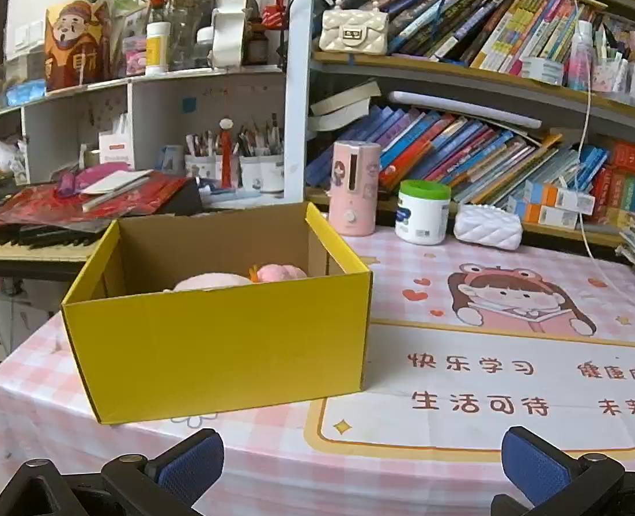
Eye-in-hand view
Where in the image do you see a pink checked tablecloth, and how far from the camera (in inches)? (271, 478), 12.5 inches
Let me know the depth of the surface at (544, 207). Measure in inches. 31.9
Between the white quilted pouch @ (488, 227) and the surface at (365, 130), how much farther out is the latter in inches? 5.4
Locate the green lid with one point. (424, 190)
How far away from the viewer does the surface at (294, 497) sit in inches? 12.6
